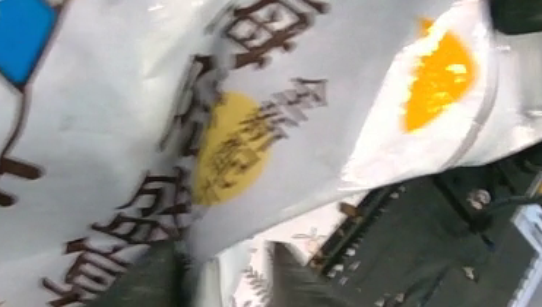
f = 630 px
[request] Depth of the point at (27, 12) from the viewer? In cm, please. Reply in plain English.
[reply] From the lens, the point at (27, 12) is about 12.4 cm away.
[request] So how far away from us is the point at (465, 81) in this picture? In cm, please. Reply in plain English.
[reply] In this image, the depth of the point at (465, 81) is roughly 13.6 cm.
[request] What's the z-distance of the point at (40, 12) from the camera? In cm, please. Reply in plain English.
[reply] The distance between the lens and the point at (40, 12) is 12.5 cm.
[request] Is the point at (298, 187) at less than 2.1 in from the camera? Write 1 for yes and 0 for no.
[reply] 0
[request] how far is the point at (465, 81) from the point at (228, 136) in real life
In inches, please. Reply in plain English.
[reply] Straight-line distance, the point at (228, 136) to the point at (465, 81): 2.0 in.
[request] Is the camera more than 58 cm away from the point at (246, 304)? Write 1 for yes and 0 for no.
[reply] 0
